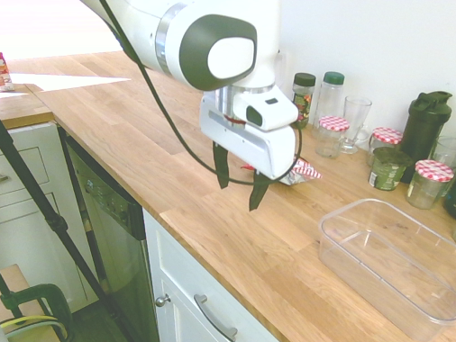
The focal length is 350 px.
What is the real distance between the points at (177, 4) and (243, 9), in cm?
7.7
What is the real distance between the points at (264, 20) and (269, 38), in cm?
2.4
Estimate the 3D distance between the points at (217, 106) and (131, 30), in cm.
15.0
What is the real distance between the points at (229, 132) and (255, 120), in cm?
9.1
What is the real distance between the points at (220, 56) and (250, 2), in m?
0.083
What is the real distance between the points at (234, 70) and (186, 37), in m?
0.068
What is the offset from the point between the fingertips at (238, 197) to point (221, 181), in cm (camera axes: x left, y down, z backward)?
3.2, -3.1, -0.4
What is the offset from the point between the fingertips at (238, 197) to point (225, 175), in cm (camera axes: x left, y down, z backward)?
2.4, -4.1, -0.5
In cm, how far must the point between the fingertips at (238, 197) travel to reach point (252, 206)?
5.2
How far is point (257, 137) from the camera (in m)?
0.528
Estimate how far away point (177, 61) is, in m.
0.400
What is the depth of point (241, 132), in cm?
55.1
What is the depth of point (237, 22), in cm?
40.1
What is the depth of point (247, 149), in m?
0.552
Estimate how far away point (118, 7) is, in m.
0.414
